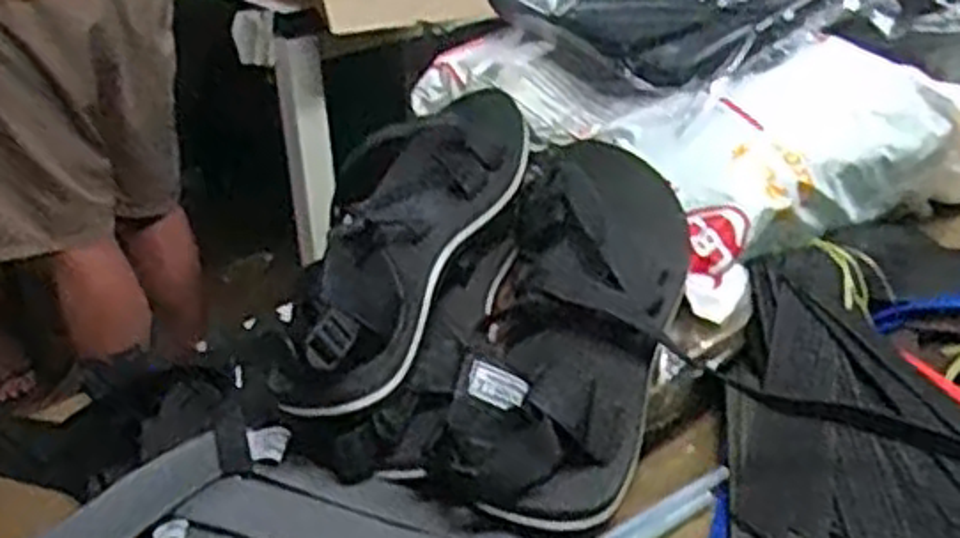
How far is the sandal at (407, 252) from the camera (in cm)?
57.0
